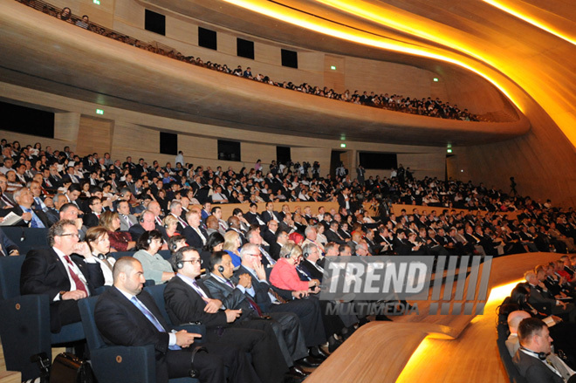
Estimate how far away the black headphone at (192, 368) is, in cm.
210.5
